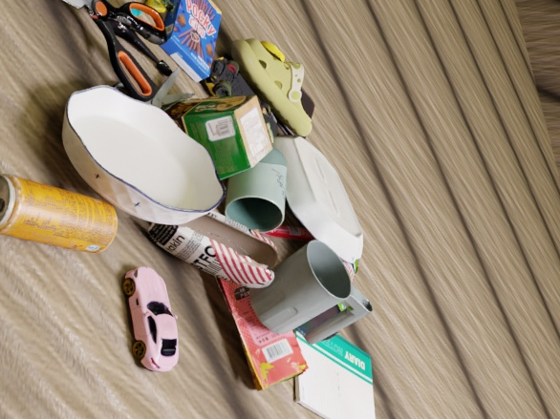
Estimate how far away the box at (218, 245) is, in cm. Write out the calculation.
Edges: (146, 223), (268, 284)
Physical span across the line of sight ≈ 16.7 cm
Apparent span = √((268 − 146)² + (284 − 223)²) = 136 px
Focal length ≈ 880 px
Depth = focal length × physical span / apparent span = 880 × 16.7 / 136 = 108.1 cm
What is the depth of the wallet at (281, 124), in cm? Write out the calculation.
Edges: (272, 129), (315, 106)
Physical span across the line of sight ≈ 8.4 cm
Apparent span = √((315 − 272)² + (129 − 106)²) = 49 px
Depth = focal length × physical span / apparent span = 880 × 8.4 / 49 = 150.9 cm
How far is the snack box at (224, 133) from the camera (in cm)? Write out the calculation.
Edges: (189, 98), (246, 170)
Physical span across the line of sight ≈ 12.1 cm
Apparent span = √((246 − 189)² + (170 − 98)²) = 92 px
Depth = focal length × physical span / apparent span = 880 × 12.1 / 92 = 115.7 cm
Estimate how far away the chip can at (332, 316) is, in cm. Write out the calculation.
Edges: (305, 340), (365, 297)
Physical span across the line of sight ≈ 10.6 cm
Apparent span = √((365 − 305)² + (340 − 297)²) = 74 px
Depth = focal length × physical span / apparent span = 880 × 10.6 / 74 = 126.1 cm
